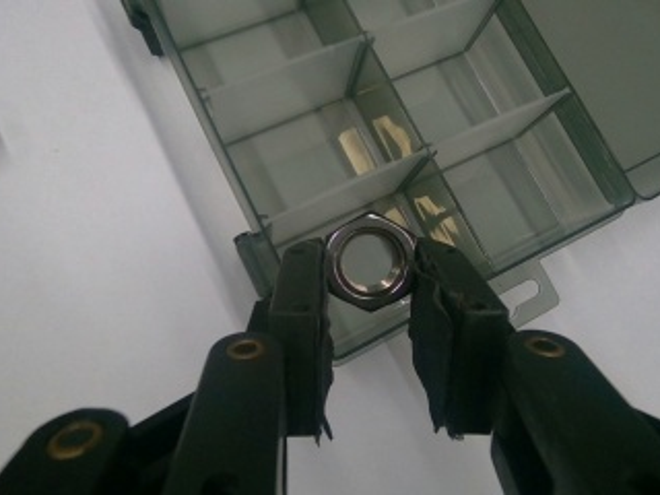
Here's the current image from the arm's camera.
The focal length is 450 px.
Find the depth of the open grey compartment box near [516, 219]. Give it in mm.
About 199 mm.

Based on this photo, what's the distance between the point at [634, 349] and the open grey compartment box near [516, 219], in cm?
About 7.7 cm.

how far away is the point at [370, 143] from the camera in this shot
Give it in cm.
About 19.6 cm.

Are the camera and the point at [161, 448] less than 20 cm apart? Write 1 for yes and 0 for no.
1

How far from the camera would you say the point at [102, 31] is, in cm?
About 19.3 cm.

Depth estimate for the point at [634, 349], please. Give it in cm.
About 19.6 cm.

